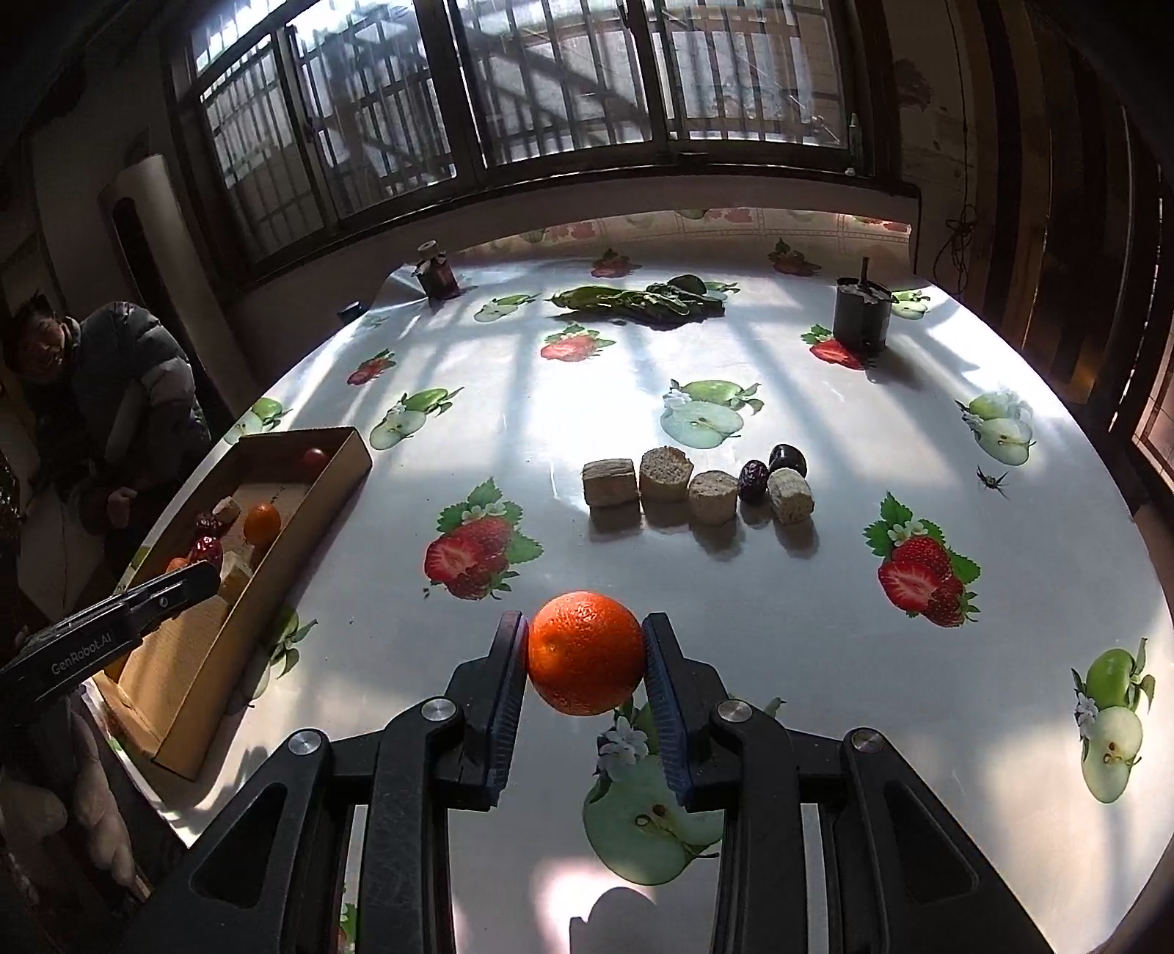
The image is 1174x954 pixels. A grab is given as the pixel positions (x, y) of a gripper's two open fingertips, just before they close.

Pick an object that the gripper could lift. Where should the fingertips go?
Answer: [[682, 536], [724, 467]]

